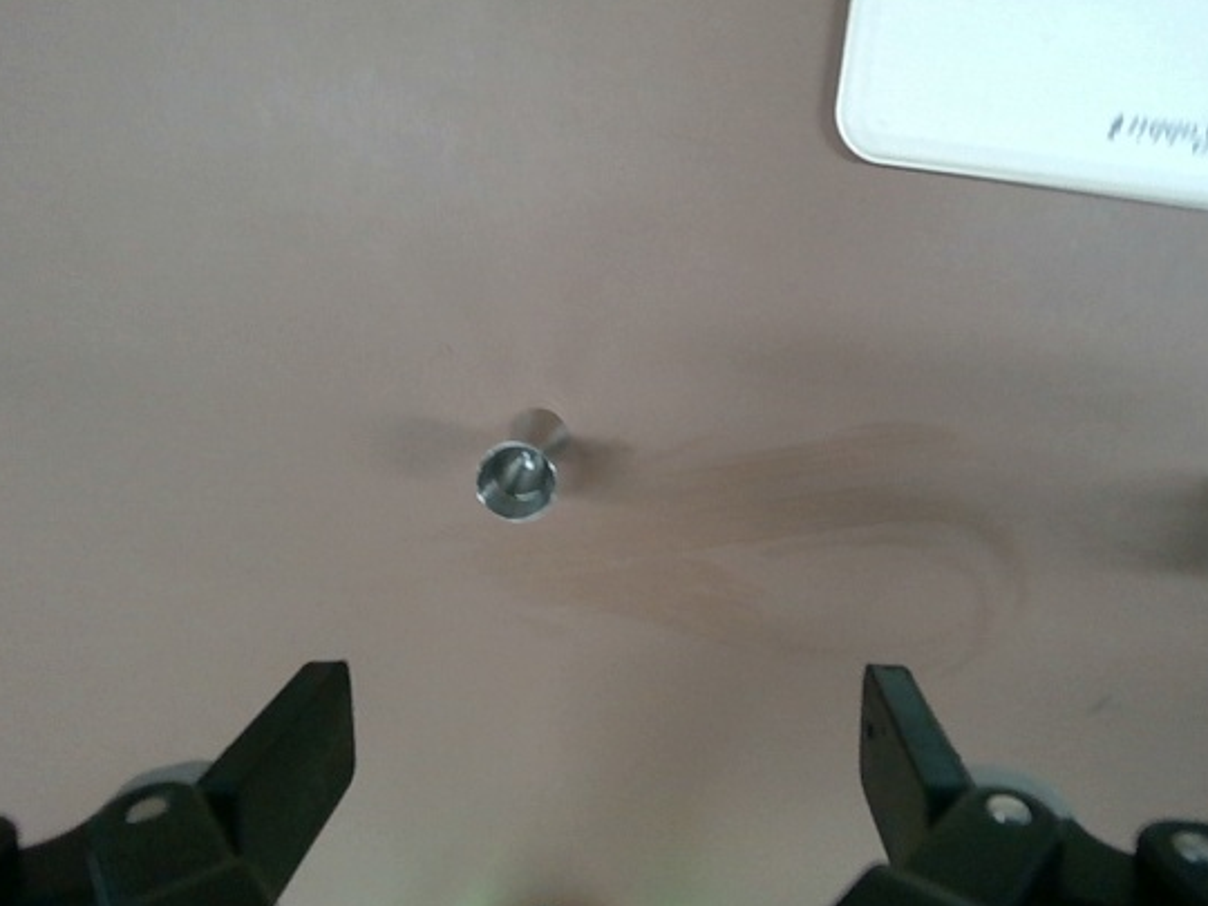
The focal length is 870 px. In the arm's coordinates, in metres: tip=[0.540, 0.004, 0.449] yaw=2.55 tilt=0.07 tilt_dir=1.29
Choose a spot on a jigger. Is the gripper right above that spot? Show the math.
Jigger: pixel (520, 475)
Going straight down, the gripper lands at: (634, 377)
Offset right in the picture ≈ -0.068 m
Offset up in the picture ≈ -0.042 m
Picture right, in the arm's axes = (cos(yaw), sin(yaw)) = (cos(2.55), sin(2.55)) = (-0.830, 0.558)
Picture up, in the arm's axes = (-sin(yaw), cos(yaw)) = (-0.558, -0.830)
Move = offset right * picture right + offset up * picture up = -0.068 * (-0.830, 0.558) + (-0.042) * (-0.558, -0.830) = (0.080, -0.003) m
New position = tip + move = (0.540, 0.004) + (0.080, -0.003) = (0.620, 0.001) m
Length of the move = sqrt(0.080^2 + (-0.003)^2) = 0.080 m
Lined up (within 0.02 m)? 0.080 >= 0.02, so no
